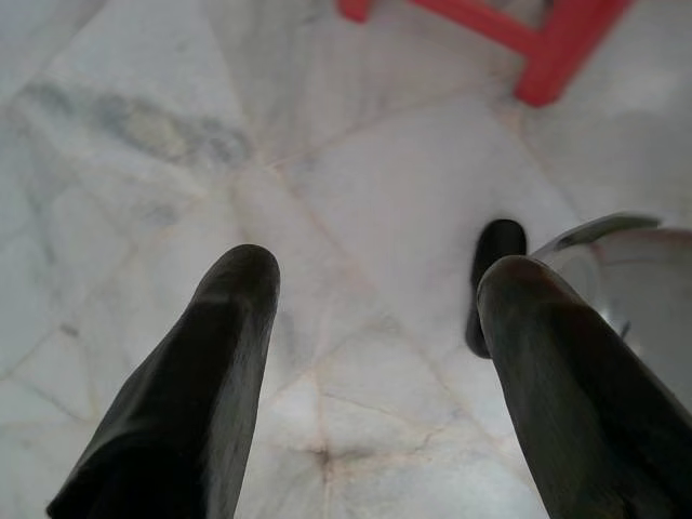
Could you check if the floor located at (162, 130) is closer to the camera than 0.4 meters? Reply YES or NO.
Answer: NO
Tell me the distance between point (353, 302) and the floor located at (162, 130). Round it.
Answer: About 0.42 meters.
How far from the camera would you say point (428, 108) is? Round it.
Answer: 0.64 meters, roughly.
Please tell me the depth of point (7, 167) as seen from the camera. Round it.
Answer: 0.79 meters or so.
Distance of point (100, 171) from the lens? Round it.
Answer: 0.75 meters, roughly.
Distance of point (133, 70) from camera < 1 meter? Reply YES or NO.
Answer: YES
